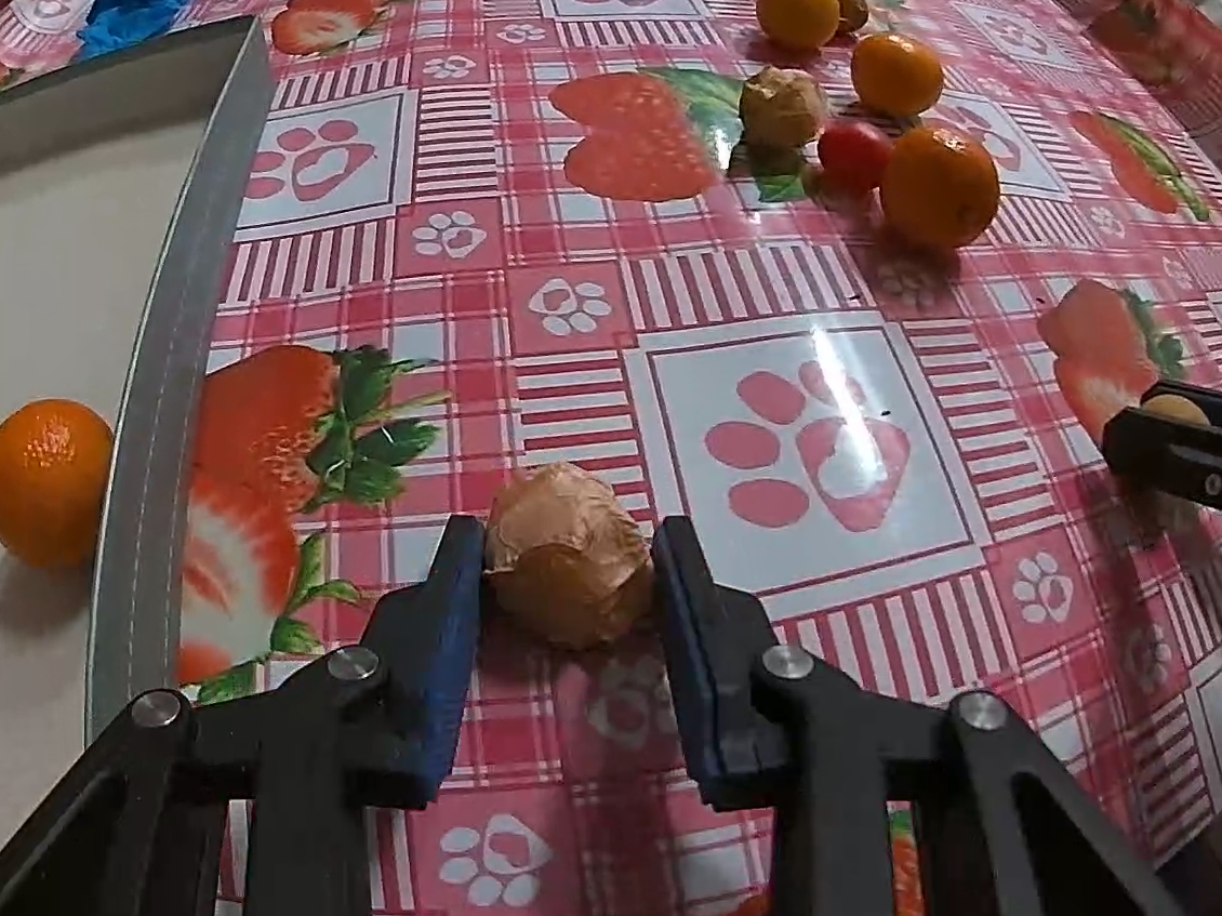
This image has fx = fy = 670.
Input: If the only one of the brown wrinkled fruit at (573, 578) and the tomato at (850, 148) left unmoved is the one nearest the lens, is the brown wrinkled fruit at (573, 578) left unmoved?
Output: Yes.
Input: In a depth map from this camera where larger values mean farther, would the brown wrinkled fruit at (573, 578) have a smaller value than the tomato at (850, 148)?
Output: Yes.
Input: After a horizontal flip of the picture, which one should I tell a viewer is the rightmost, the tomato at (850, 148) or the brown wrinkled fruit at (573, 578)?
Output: The brown wrinkled fruit.
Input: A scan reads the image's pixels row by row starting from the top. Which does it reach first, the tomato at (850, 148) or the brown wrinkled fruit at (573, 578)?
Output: The tomato.
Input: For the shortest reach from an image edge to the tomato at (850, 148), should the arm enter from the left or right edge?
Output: Right.
